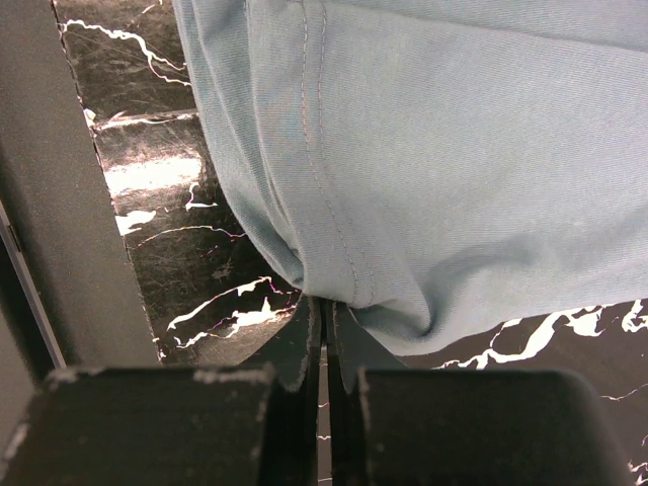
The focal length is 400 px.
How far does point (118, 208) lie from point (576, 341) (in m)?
0.22

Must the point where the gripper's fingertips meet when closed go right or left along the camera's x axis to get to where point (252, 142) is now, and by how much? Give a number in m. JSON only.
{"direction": "left", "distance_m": 0.023}

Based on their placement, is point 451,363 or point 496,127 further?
point 451,363

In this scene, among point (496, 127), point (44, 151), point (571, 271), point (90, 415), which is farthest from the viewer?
point (571, 271)

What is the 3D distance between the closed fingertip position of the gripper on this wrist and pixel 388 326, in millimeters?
27

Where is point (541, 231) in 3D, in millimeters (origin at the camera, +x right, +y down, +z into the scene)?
(89, -7, 165)

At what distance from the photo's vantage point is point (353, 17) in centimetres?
12.7

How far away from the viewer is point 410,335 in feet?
0.51

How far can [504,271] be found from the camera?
0.528 ft

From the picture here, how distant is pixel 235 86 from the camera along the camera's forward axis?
0.12 metres

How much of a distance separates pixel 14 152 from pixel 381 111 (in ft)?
0.40

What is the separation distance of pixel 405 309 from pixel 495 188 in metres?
0.06

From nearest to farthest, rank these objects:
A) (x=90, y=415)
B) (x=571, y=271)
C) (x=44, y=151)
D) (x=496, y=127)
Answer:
(x=90, y=415)
(x=44, y=151)
(x=496, y=127)
(x=571, y=271)

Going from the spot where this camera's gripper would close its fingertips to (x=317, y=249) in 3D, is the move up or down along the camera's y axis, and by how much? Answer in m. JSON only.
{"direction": "up", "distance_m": 0.019}

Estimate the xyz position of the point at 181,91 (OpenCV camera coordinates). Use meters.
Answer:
(-0.048, -0.051, 0.130)

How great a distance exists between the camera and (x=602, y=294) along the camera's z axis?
0.594 feet

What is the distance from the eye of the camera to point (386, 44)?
13.2 centimetres

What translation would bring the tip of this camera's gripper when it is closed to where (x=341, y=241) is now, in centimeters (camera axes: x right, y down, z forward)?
(0.6, -2.1, -1.3)

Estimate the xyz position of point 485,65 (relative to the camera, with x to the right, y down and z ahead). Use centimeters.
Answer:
(5.7, -6.6, 14.3)

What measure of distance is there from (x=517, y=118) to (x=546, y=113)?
0.01 metres

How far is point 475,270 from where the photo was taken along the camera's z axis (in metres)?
0.16

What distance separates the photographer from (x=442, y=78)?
141 mm

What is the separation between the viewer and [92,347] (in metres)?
0.15

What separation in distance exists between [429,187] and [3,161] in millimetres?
144

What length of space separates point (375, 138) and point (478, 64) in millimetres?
46

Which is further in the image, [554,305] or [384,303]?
[554,305]

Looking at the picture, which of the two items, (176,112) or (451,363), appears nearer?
(176,112)
